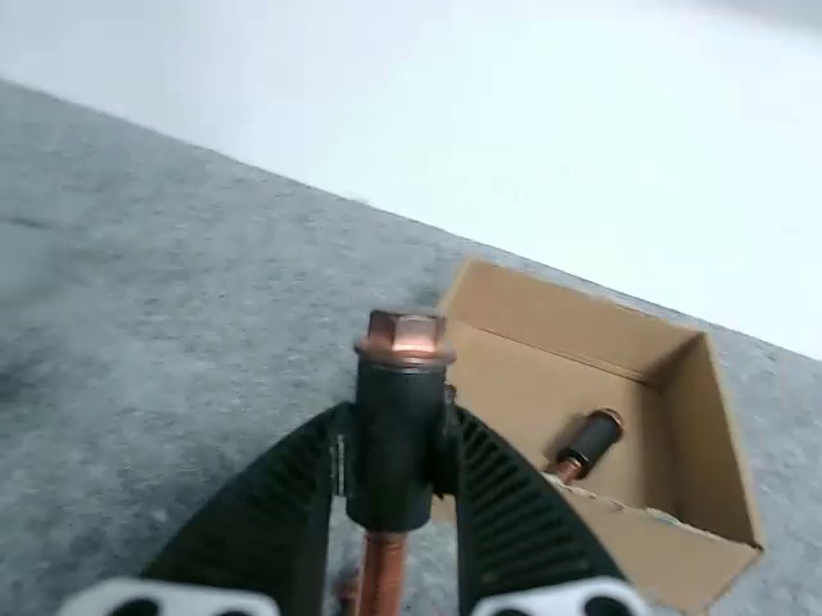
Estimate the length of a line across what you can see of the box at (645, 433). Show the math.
Real span ≈ 21.3 cm
Endpoints: (480, 261), (760, 553)
Span in pixels = sqrt((760 - 480)^2 + (553 - 261)^2) = 405 px
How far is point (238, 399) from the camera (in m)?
0.289
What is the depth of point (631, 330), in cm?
36.8
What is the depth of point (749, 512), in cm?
23.4
